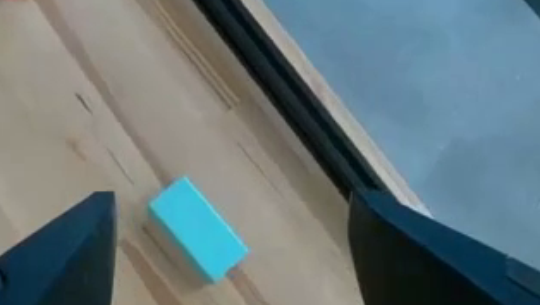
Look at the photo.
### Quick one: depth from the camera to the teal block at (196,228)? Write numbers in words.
Three hundred thirty-six millimetres.

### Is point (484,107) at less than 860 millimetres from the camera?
No.

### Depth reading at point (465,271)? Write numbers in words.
Seventy-six millimetres.

